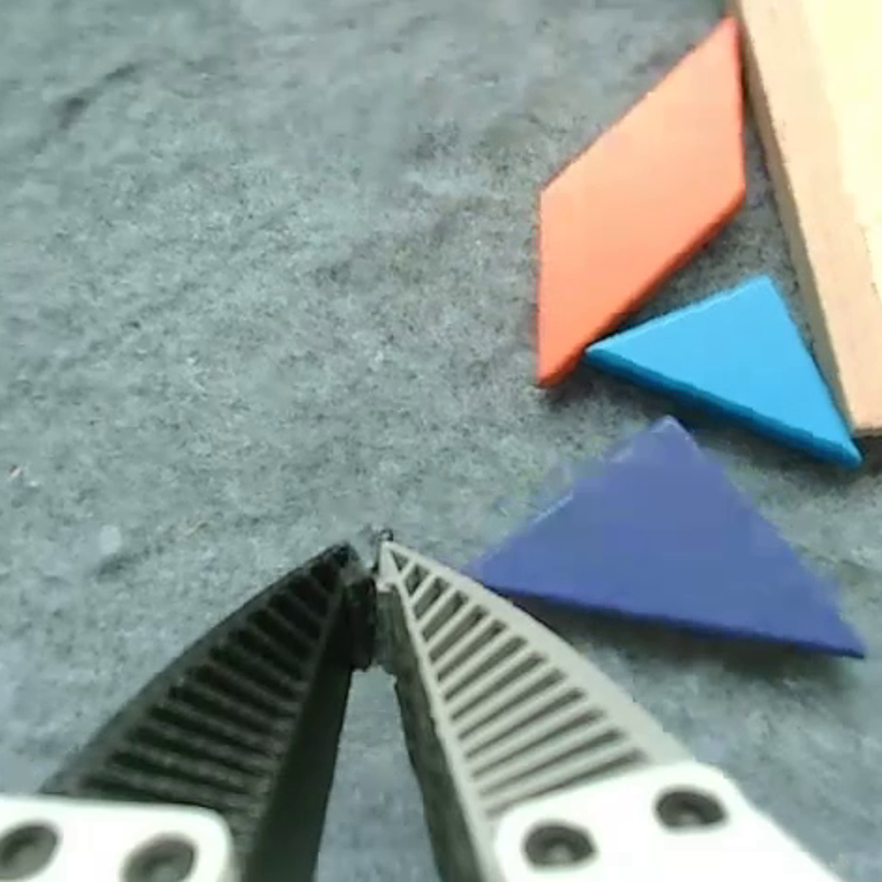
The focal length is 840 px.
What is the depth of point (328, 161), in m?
0.170
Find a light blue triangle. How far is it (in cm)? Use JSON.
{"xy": [731, 367], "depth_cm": 14.3}
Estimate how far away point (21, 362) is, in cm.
17.2
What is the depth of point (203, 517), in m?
0.161
